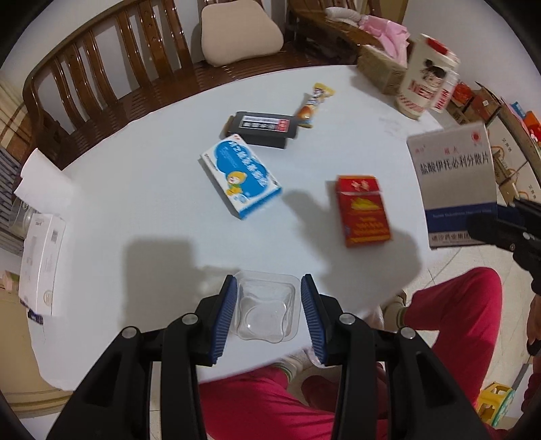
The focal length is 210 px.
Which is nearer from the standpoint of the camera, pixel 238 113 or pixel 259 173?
pixel 259 173

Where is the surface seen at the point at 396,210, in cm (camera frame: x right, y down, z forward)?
(17.8, -2.4, 25.0)

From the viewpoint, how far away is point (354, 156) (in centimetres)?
28.1

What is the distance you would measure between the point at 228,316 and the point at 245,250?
5.63 inches

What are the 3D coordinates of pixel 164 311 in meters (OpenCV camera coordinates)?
(-0.126, 0.100, 0.212)

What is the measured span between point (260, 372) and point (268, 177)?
1.313ft

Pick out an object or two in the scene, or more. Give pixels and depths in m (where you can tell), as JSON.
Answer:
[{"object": "black box", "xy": [262, 129], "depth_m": 0.270}, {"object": "clear plastic tray", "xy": [265, 310]}, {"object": "round white table", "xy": [152, 210], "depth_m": 0.256}, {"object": "blue medicine box", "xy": [240, 176], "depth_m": 0.246}, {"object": "snack wrapper", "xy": [313, 103], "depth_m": 0.284}, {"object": "red cigarette pack", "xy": [362, 210], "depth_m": 0.226}]

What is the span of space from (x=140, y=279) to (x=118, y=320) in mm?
71

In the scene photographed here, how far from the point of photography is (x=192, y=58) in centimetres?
78.0

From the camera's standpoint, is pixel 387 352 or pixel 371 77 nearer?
pixel 387 352

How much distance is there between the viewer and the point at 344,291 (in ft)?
0.72

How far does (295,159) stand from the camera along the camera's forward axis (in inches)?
11.00

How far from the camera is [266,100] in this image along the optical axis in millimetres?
330

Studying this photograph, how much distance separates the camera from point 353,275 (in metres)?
0.22

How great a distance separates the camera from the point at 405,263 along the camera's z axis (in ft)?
0.74

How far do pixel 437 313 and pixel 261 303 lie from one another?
514 millimetres

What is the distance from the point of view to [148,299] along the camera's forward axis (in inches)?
8.49
